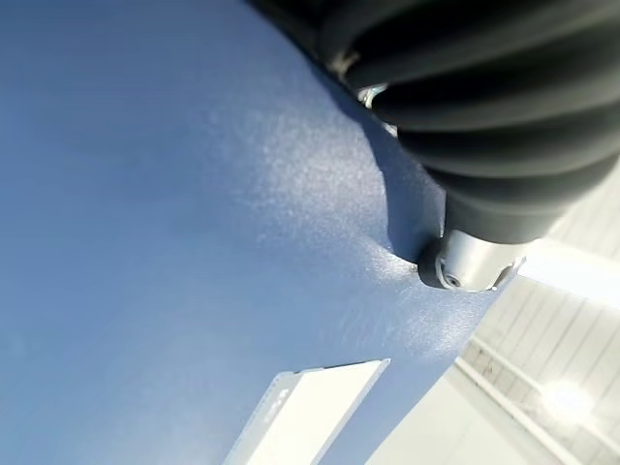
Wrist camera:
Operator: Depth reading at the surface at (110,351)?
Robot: ~3.2 inches.
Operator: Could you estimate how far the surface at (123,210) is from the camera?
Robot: ~2.6 inches.
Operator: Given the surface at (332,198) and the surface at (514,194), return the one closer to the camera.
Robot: The surface at (514,194).
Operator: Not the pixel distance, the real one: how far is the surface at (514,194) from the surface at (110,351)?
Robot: ~4.2 inches.
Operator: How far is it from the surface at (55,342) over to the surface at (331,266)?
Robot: ~3.0 inches.
